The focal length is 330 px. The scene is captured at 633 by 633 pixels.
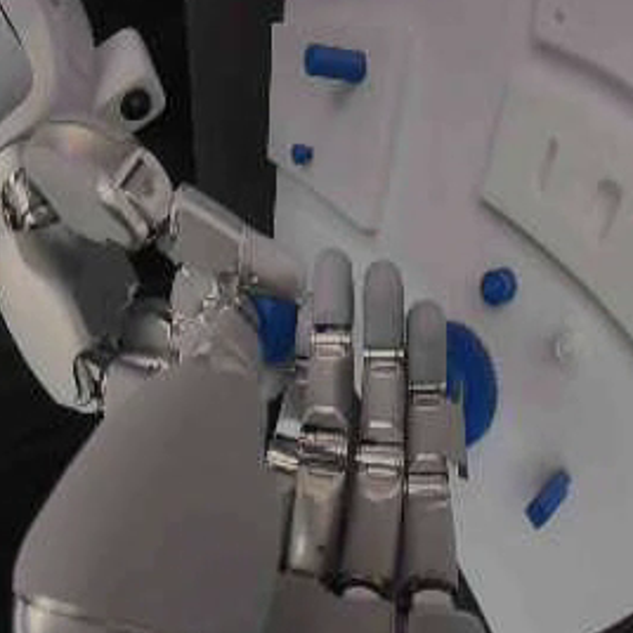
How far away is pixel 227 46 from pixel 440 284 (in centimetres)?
36.0

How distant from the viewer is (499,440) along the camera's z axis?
16.2 cm

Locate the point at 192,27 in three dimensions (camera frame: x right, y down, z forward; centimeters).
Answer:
(-17.4, -39.8, 44.4)

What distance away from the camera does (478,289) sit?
16.5 centimetres

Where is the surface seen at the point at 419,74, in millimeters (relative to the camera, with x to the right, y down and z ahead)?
(62, -107, 165)

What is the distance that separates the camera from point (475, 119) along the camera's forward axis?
146 mm

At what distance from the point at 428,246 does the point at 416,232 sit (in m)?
0.011

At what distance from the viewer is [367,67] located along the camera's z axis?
18.1cm

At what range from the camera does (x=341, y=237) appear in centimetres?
26.2

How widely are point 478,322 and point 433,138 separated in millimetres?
81

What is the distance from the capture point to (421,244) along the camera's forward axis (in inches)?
7.65

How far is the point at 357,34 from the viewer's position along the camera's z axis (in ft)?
0.592

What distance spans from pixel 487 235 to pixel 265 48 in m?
0.259

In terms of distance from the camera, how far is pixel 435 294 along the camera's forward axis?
0.192 meters

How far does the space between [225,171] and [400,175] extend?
34.3 cm

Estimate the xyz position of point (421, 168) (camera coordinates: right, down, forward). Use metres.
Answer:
(0.063, -0.068, 0.182)

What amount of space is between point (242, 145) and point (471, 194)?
1.042 ft

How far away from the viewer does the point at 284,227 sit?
1.123 feet
